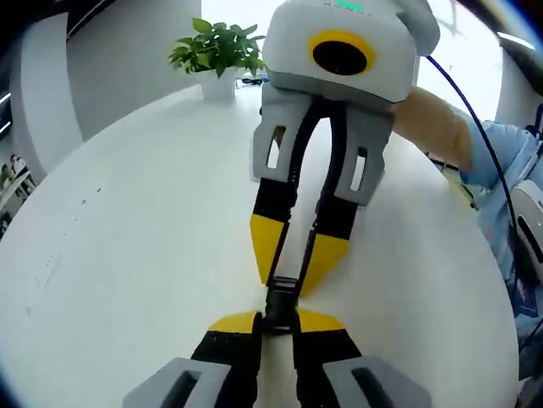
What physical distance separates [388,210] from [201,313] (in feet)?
0.65

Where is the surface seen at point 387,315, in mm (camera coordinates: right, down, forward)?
(81, 75, 105)

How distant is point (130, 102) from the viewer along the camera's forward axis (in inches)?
55.78

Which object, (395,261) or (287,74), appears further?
(395,261)

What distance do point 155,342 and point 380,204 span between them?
23.9cm

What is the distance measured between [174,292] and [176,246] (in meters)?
0.04

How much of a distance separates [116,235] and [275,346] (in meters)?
0.18

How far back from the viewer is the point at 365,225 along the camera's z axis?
17.1 centimetres

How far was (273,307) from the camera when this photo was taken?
0.362 ft

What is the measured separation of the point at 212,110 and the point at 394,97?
55.3cm

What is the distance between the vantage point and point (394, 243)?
15.3cm

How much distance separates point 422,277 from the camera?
12.4 centimetres

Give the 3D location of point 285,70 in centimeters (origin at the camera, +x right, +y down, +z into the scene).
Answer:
(0.7, -6.4, 8.0)

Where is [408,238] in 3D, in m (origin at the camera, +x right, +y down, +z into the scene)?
(0.132, 0.031, 0.157)

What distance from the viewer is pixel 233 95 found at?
711 mm

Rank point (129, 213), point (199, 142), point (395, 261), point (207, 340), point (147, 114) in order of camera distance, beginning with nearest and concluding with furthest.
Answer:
1. point (207, 340)
2. point (395, 261)
3. point (129, 213)
4. point (199, 142)
5. point (147, 114)

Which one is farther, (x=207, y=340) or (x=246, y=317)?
(x=246, y=317)

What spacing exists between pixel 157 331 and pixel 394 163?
0.36 meters

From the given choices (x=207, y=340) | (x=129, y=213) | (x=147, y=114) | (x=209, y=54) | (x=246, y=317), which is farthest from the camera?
(x=147, y=114)

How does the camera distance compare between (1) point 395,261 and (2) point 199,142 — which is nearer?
(1) point 395,261

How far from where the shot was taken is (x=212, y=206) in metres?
0.19

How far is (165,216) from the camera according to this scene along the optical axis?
182 millimetres

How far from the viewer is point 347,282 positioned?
0.13 metres
